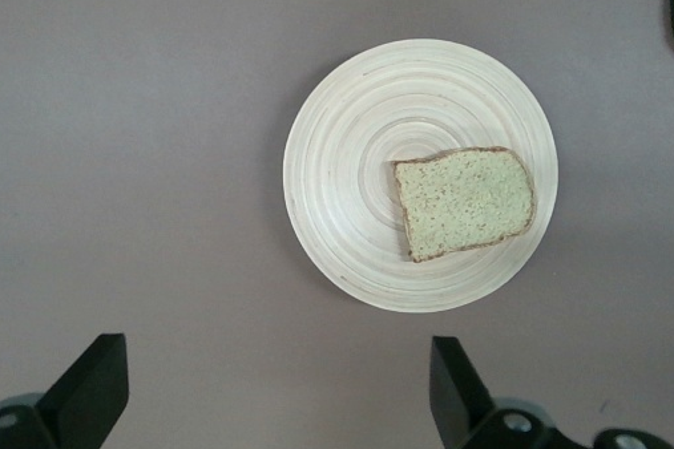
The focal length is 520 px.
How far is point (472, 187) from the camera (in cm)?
56.9
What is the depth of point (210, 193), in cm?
61.0
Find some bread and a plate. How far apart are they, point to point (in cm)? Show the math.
Bread: pixel (468, 198), depth ≈ 57.0 cm
Plate: pixel (408, 98), depth ≈ 57.8 cm
Offset in the image plane ≈ 12.9 cm
Depth offset = 57.8 - 57.0 = 0.8 cm
Straight-line distance = √(offset in the image plane² + depth offset²) = √(12.9² + 0.8²) = 12.9 cm
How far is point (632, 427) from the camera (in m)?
0.626
